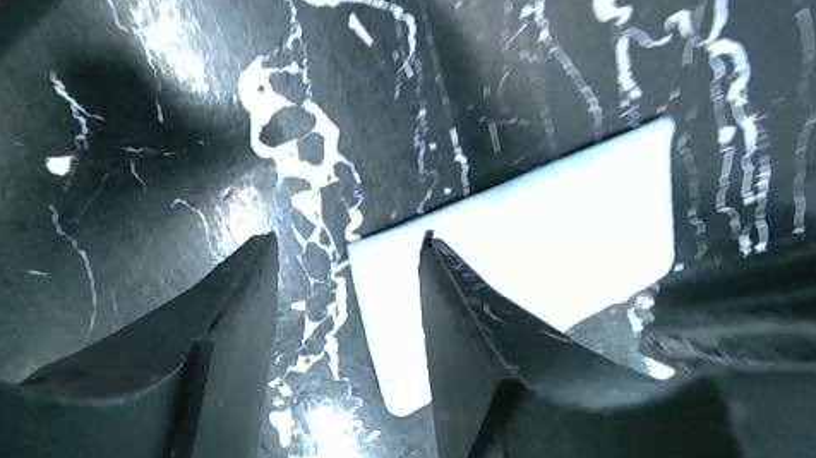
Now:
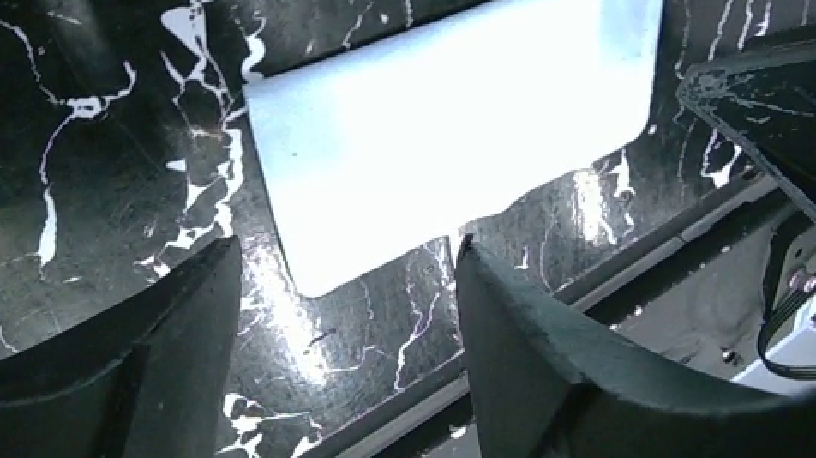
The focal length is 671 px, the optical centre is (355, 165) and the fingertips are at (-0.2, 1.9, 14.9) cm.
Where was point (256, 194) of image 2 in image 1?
[355, 327]
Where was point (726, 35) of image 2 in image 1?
[732, 185]
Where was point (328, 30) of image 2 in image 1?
[406, 201]
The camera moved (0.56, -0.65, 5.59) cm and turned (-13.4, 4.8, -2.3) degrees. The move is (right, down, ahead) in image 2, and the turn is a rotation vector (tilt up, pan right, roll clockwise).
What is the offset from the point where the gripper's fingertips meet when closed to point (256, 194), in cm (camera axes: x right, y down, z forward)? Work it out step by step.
In image 1: (355, 327)
Lens distortion: small
Without the rotation = (355, 327) rotated by (13.4, -4.8, 2.3) degrees = (296, 166)
Disparity in x = 296 - 256 = 40 px
Pixels from centre = 296 - 355 = -59 px
Depth = (focal length × move right - pixels from centre × move ahead) / disparity = (671 × 0.56 - (-59) × 5.59) / 40 = (375.76 - (-329.81)) / 40 = 705.57 / 40 = 17.6 cm
Right of the camera = (x - centre x) × depth / focal length = (256 - 355) × 17.6 / 671 = -2.6 cm
Down from the camera = (y - centre y) × depth / focal length = (194 - 165) × 17.6 / 671 = 0.8 cm
Offset = (right, down, depth) - fingertips = (-2.6, 0.8, 17.6) - (-0.2, 1.9, 14.9) = (-2.4, -1.1, 2.7) cm
Would closing now pinch that exact spot? no
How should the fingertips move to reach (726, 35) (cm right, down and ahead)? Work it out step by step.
In image 1: (732, 185)
Lens distortion: small
Without the rotation = (732, 185) rotated by (13.4, -4.8, 2.3) degrees = (669, 42)
Disparity in x = 669 - 726 = -57 px
Pixels from centre = 669 - 355 = 314 px
Depth = (focal length × move right - pixels from centre × move ahead) / disparity = (671 × 0.56 - 314 × 5.59) / (-57) = (375.76 - 1755.26) / (-57) = -1379.5 / (-57) = 24.2 cm
Right of the camera ≈ 13.5 cm
Down from the camera ≈ -4.8 cm
Offset = (right, down, depth) - fingertips = (13.5, -4.8, 24.2) - (-0.2, 1.9, 14.9) = (13.7, -6.7, 9.3) cm
Would closing now pinch that exact spot? no
